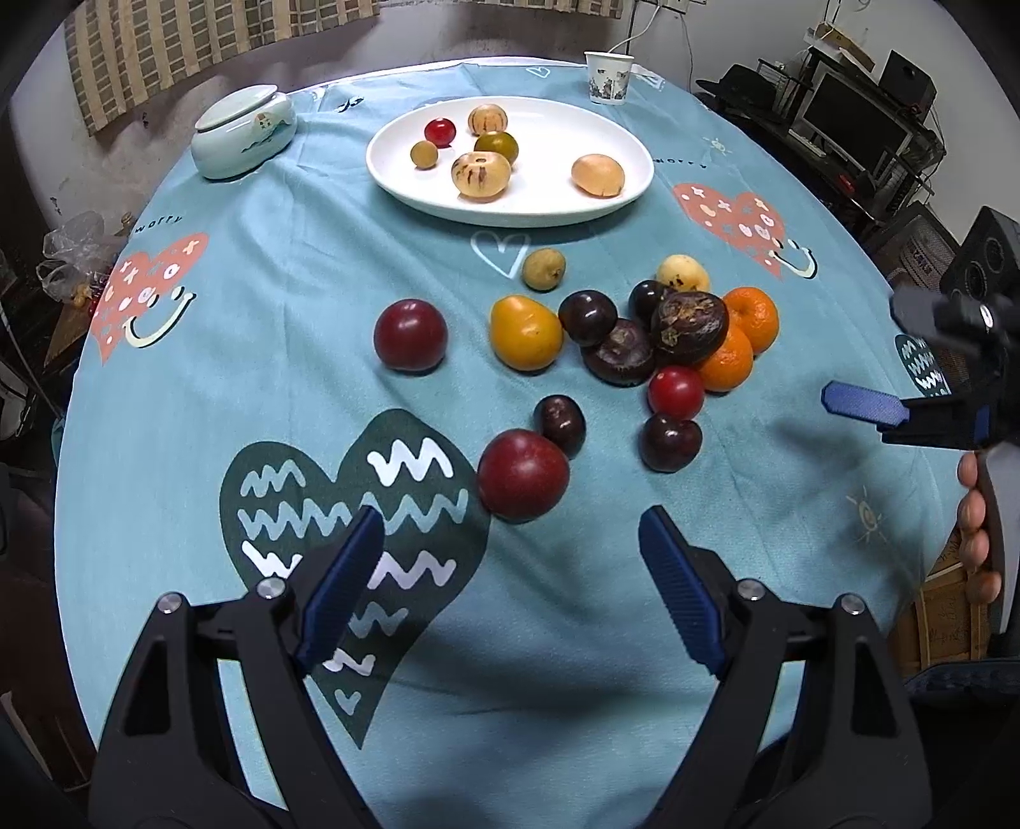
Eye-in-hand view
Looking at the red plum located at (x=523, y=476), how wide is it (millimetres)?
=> 37
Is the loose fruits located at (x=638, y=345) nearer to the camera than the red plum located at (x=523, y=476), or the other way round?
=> red plum
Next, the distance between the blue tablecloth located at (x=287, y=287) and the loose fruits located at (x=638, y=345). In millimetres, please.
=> 228
